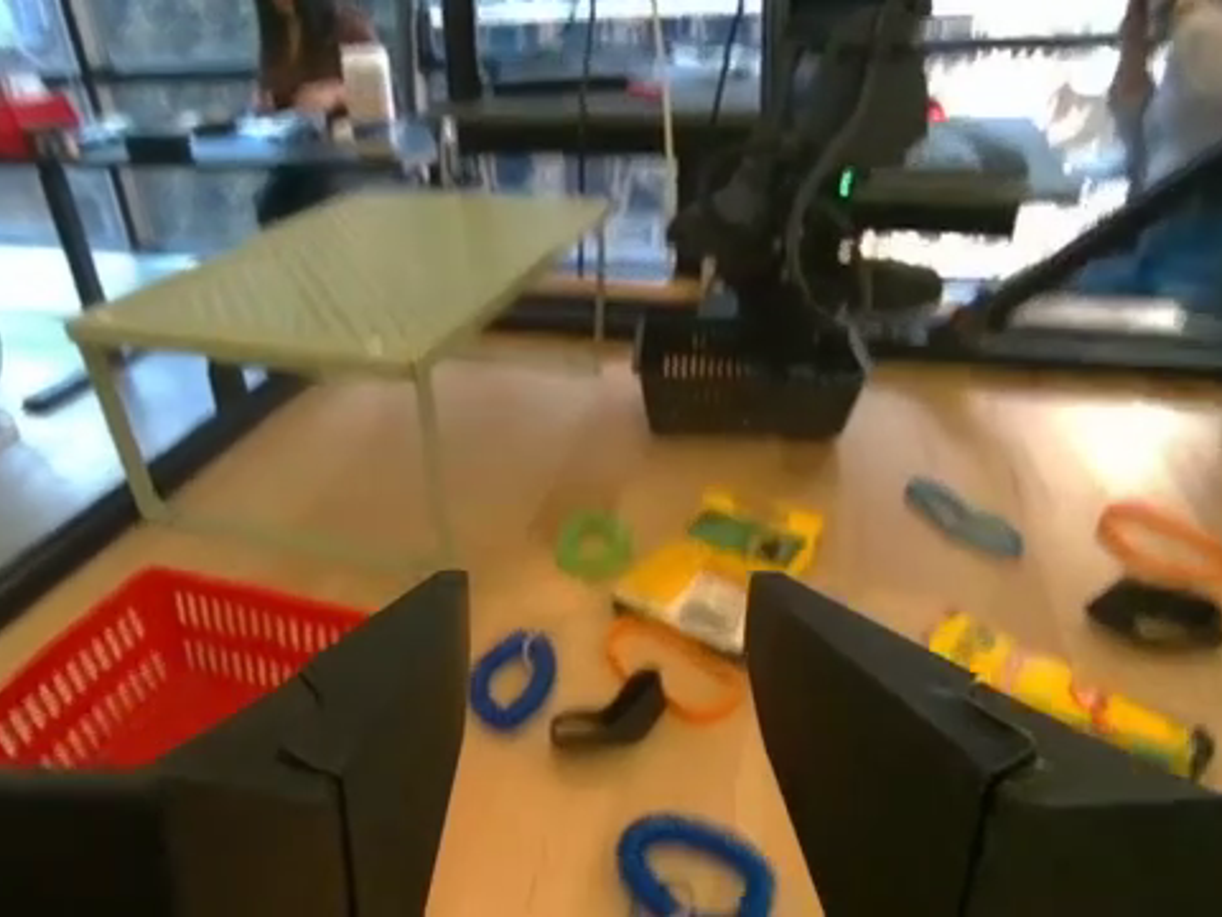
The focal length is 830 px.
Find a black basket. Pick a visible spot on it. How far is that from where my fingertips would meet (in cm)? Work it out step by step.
Where the fingertips would meet: pixel (606, 611), depth: about 11.0 cm
Black basket: pixel (729, 385), depth: about 54.3 cm
Ahead = object depth - fingertip depth = 54.3 - 11.0 = 43.3 cm
Right of the fingertips: about 12.1 cm
Down from the fingertips: about -7.2 cm
Total distance = sqrt(ahead^2 + right^2 + down^2) = sqrt(43.3^2 + 12.1^2 + (-7.2)^2) = 45.5 cm
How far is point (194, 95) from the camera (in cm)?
327.5
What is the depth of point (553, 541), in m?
0.480
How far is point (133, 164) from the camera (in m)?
2.098
